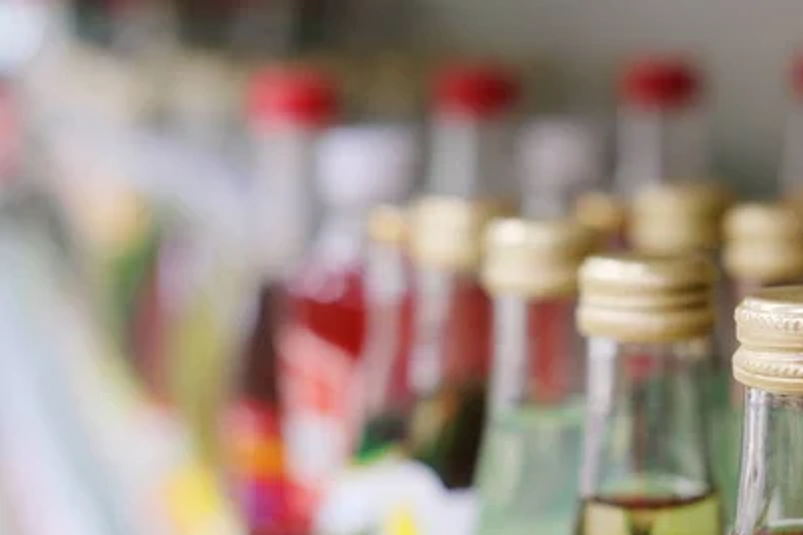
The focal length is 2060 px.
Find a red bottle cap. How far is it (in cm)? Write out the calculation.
Pixel: (291, 97)
Opposite edges: (249, 93), (337, 101)
Size in the image = √((337 - 249)² + (101 - 93)²) = 88 px
Real size ≈ 2.7 cm
Distance from the camera = focal length · real size / size in the image = 2060 · 2.7 / 88 = 63.2 cm
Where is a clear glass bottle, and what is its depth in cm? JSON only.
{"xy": [257, 361], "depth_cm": 68.9}
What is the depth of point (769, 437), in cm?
34.3
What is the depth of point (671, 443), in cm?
39.7
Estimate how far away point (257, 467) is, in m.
0.661
